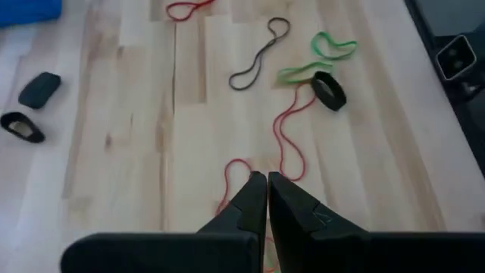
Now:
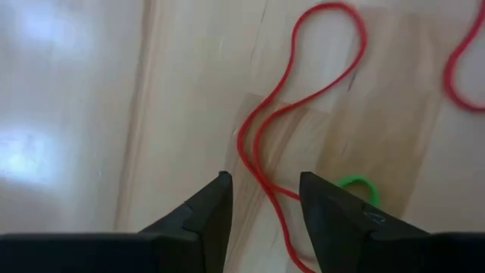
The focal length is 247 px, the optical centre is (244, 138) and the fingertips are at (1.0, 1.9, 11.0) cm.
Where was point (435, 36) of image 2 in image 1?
[272, 160]
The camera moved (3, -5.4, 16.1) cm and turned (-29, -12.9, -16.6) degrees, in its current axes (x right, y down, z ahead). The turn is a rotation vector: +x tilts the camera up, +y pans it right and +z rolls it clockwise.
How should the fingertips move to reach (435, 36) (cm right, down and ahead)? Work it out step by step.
In image 1: (272, 160)
Lens distortion: small
Corrected for the turn = (272, 160) rotated by (29, 12.9, 16.6) degrees = (347, 45)
Shift in x = 347 - 435 = -88 px
Pixels from centre = 347 - 244 = 103 px
Depth = (focal length × move right - pixels from centre × move ahead) / shift = (247 × 3 - 103 × 16.1) / (-88) = (741 - 1658.3) / (-88) = -917.3 / (-88) = 10.4 cm
Right of the camera ≈ 8.2 cm
Down from the camera ≈ -4.4 cm
Offset = (right, down, depth) - fingertips = (8.2, -4.4, 10.4) - (1.0, 1.9, 11.0) = (7.2, -6.3, -0.6) cm
Would closing now pinch that exact spot? no
